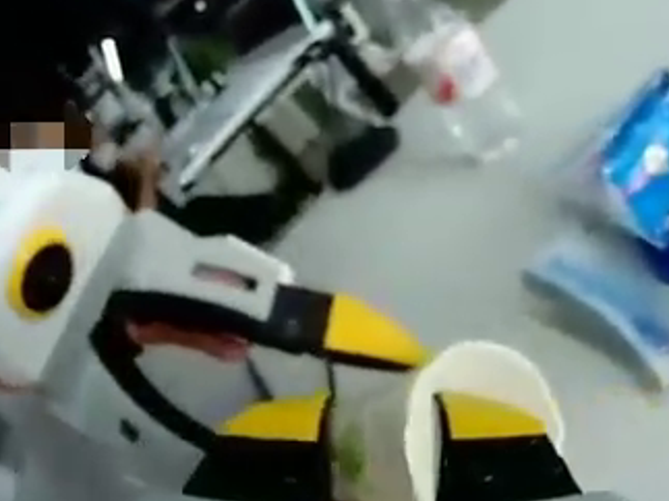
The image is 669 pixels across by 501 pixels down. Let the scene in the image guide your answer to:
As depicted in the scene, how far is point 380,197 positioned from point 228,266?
0.294 meters

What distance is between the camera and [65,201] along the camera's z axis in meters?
0.107

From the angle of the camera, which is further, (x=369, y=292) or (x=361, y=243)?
(x=361, y=243)

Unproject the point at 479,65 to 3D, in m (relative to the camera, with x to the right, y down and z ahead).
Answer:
(0.110, -0.140, 0.300)

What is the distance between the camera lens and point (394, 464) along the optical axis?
109 mm

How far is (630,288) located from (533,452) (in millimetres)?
154

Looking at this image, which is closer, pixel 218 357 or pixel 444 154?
pixel 218 357

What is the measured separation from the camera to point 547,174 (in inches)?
11.64

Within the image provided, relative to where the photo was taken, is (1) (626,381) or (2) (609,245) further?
(2) (609,245)

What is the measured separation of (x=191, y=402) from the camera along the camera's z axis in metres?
0.406

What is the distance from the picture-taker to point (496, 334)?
24.3cm

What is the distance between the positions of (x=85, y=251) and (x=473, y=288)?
0.232 m

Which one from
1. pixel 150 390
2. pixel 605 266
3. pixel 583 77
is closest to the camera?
pixel 150 390

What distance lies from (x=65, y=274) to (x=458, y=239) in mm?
270

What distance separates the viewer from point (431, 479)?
0.334 feet

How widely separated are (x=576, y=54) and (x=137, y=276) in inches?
17.14

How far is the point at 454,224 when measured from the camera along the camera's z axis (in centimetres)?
33.4

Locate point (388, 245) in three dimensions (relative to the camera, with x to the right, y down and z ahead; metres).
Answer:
(0.046, -0.004, 0.375)

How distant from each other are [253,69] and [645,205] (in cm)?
53.1

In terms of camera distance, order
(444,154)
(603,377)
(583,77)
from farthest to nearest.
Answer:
(444,154) → (583,77) → (603,377)

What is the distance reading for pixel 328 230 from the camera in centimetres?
46.3

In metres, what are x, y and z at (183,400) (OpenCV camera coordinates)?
(-0.156, 0.157, 0.417)

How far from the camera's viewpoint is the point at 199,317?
0.161 metres
